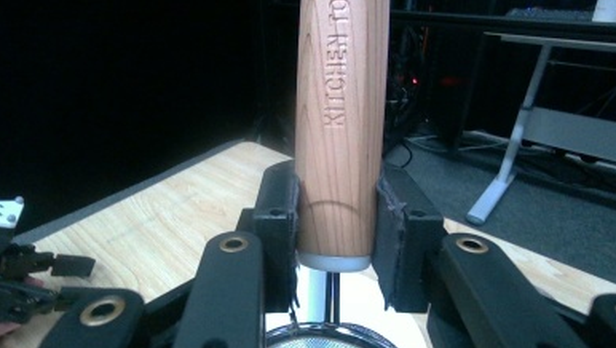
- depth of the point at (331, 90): 9.0 cm
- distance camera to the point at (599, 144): 134.8 cm
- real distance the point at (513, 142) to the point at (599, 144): 28.3 cm
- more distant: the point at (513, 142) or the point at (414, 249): the point at (513, 142)
